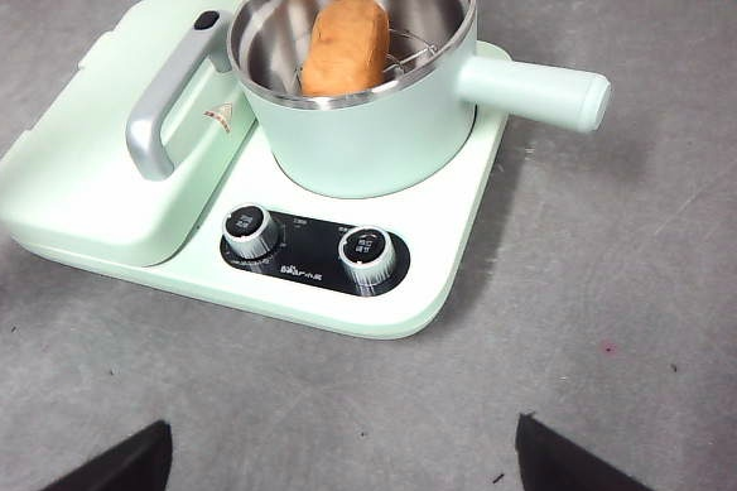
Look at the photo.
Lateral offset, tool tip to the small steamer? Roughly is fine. 1 centimetre right
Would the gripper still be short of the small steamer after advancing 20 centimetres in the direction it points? yes
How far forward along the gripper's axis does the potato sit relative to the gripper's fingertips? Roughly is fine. 28 centimetres
